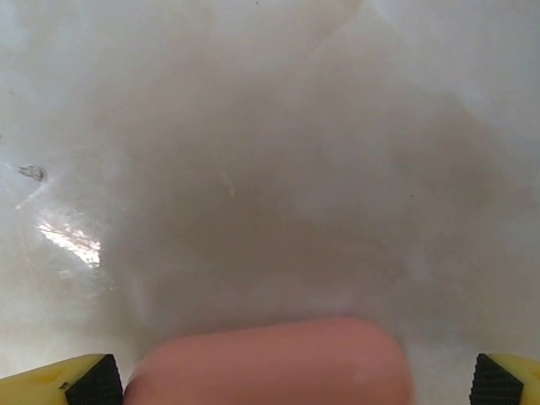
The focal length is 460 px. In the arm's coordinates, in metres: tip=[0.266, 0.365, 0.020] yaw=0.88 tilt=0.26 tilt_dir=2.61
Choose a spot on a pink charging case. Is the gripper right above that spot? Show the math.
Pink charging case: at (307, 399)
Where the gripper would land: (298, 377)
Offset right in the image ≈ 0.001 m
Offset up in the image ≈ -0.002 m
Image right, in the arm's axes = (cos(yaw), sin(yaw)) = (cos(0.88), sin(0.88)) = (0.637, 0.771)
Image up, in the arm's axes = (-sin(yaw), cos(yaw)) = (-0.771, 0.637)
Move = offset right × image right + offset up × image up = 0.001 × (0.637, 0.771) + (-0.002) × (-0.771, 0.637) = (0.002, -0.001) m
Target = tip + move = (0.266, 0.365) + (0.002, -0.001) = (0.268, 0.364) m
Distance to move = √(0.002² + (-0.001)²) = 0.002 m
Lined up (within 0.02 m)? 0.002 < 0.02, so yes
